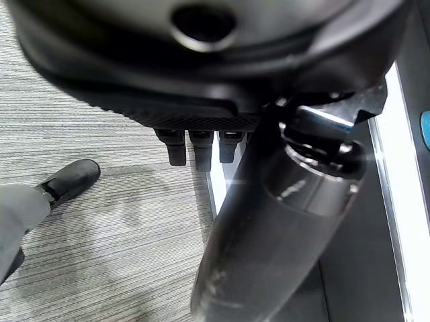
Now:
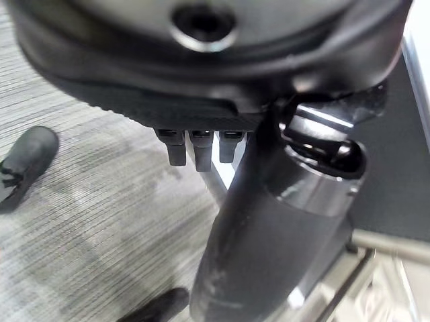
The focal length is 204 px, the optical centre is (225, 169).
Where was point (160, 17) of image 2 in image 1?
on the gripper
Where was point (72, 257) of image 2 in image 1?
[55, 281]
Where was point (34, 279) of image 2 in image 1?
[13, 291]
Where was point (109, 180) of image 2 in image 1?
[121, 219]
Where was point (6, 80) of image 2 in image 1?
[81, 114]
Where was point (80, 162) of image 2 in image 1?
[105, 195]
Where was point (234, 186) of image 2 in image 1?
on the gripper
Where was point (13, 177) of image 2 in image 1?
[51, 195]
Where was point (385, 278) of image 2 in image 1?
out of view
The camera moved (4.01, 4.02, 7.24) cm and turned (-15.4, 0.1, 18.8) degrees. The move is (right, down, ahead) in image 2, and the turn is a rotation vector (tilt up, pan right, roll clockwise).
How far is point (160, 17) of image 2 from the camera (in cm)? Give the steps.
In image 1: it moves with the camera, so can't triangulate
Estimated depth ≈ 4.1 cm
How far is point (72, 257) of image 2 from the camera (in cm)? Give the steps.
In image 1: (55, 281)
Lens distortion: small
Without the rotation = (55, 281) rotated by (15.4, -0.1, -18.8) degrees = (107, 259)
Disparity in x = 107 − 72 = 35 px
Pixels from centre = 107 − 225 = -118 px
Depth = (focal length × move right − pixels from centre × move ahead) ÷ disparity = (204 × 4.01 − (-118) × 7.24) ÷ 35 = (818.04 − (-854.32)) ÷ 35 = 1672.36 ÷ 35 = 47.8 cm
